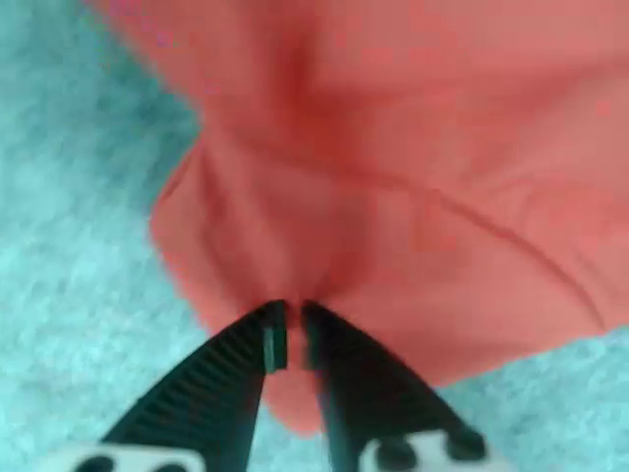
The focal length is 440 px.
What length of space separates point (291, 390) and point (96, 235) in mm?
79

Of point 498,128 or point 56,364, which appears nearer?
point 498,128

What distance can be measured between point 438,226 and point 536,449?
0.120 meters

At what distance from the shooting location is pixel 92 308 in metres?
0.135

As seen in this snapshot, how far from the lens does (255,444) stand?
17.1 cm

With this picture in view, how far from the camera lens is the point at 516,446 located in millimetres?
180

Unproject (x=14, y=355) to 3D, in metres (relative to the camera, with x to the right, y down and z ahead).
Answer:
(-0.096, 0.038, 0.142)

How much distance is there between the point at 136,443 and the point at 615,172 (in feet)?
0.446

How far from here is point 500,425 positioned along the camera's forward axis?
0.173m

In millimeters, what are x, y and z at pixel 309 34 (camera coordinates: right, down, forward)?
(-1, -48, 106)

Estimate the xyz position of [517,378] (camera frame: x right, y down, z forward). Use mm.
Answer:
(74, 51, 160)

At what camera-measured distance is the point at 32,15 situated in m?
0.096

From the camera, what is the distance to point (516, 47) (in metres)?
0.109

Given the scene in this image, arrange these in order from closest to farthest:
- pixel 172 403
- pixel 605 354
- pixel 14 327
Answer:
pixel 172 403 → pixel 14 327 → pixel 605 354

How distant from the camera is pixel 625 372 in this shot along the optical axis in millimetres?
162

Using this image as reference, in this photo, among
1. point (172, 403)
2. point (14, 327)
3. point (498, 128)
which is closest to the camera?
point (172, 403)

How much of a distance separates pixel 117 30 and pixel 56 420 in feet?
0.439

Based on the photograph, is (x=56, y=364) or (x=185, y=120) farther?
(x=56, y=364)

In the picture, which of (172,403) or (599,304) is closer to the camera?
(172,403)

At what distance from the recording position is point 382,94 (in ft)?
0.356

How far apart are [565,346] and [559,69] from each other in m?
0.094

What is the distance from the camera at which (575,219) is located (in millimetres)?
132

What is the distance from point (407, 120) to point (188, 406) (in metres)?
0.083
